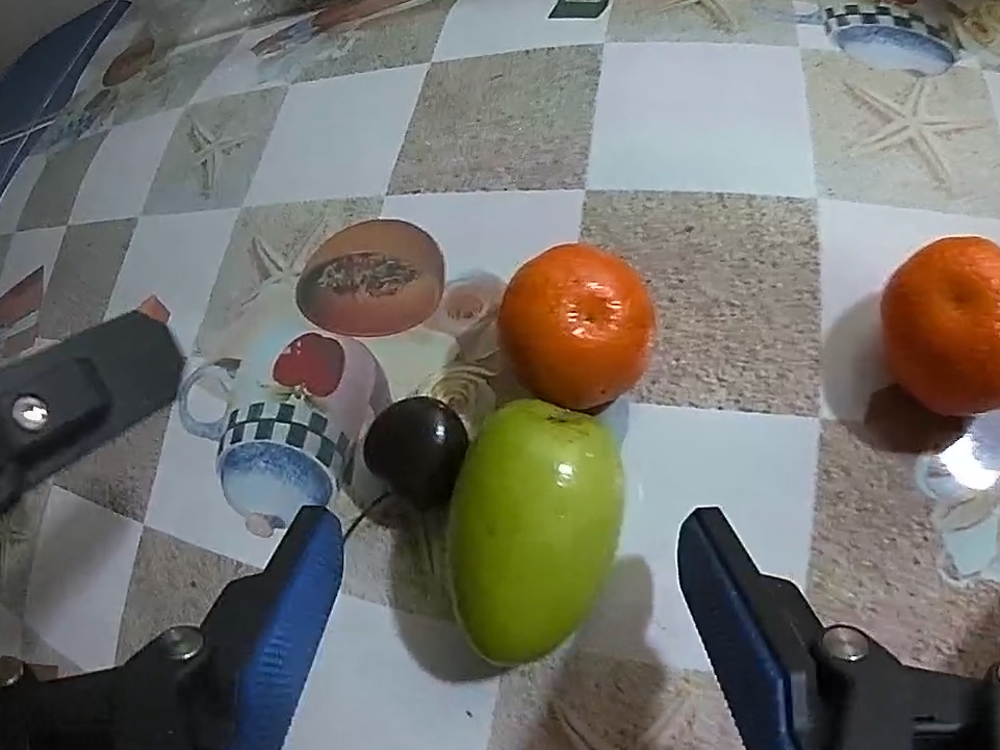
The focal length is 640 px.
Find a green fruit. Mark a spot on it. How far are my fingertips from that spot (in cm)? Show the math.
Where the fingertips would meet: at (510, 530), depth: about 12.9 cm
Green fruit: at (539, 491), depth: about 12.0 cm
Ahead = object depth - fingertip depth = 12.0 - 12.9 = -0.9 cm
Right of the fingertips: about 0.6 cm
Down from the fingertips: about -1.0 cm
Distance = sqrt(ahead^2 + right^2 + down^2) = sqrt((-0.9)^2 + 0.6^2 + (-1.0)^2) = 1.5 cm
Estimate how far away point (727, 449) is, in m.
0.144
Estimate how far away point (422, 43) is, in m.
0.232
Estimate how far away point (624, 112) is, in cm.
18.7
